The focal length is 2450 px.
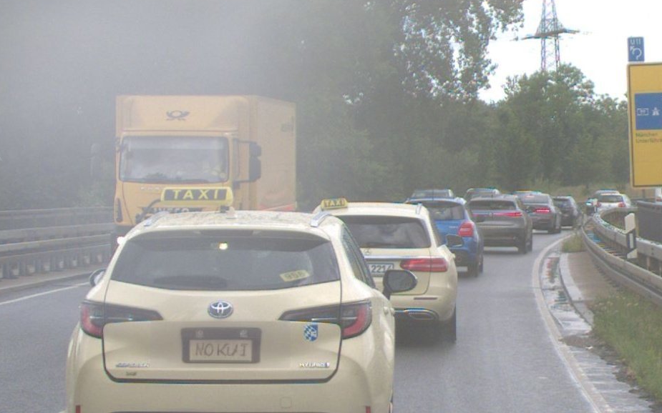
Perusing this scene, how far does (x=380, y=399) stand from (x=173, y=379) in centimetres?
106

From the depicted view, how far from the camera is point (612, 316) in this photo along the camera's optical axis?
30465 millimetres

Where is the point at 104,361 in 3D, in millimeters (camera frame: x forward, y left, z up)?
(12492, 1154, -786)

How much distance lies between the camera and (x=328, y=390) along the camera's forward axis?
12.4m

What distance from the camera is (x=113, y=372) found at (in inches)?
492

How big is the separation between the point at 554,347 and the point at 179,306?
1294 cm

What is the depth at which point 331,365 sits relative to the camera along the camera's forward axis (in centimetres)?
1243

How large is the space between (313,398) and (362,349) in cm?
37

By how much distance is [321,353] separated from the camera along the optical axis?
12452mm

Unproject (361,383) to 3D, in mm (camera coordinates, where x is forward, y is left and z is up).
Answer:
(12461, -156, -894)

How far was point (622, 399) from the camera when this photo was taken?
18844 millimetres

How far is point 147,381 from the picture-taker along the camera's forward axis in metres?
12.4

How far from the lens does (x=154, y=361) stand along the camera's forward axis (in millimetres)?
12468

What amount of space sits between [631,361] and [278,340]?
35.7 ft

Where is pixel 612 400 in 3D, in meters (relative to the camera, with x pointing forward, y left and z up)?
(18.52, -2.13, -1.46)

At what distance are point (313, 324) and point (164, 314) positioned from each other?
0.76 m

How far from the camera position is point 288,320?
12441mm
